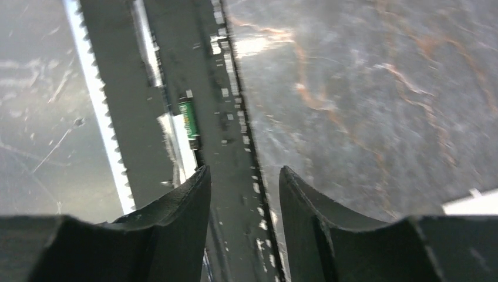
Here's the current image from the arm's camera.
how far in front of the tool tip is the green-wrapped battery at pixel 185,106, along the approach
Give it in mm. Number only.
73
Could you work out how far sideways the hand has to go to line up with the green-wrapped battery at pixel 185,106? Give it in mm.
left 49
